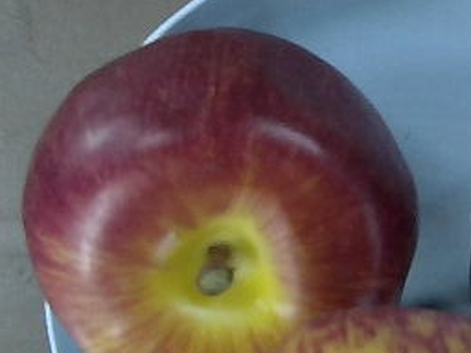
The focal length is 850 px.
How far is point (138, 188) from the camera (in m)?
0.153
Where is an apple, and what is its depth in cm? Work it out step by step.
Location: (221, 192)
Edges: (59, 317), (365, 99)
Apparent span = sqrt((365 - 59)**2 + (317 - 99)**2) = 376 px
Actual span ~ 7.1 cm
Distance = focal length * actual span / apparent span = 850 * 7.1 / 376 = 16.1 cm
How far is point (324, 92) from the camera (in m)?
0.163
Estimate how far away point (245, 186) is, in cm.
15.2
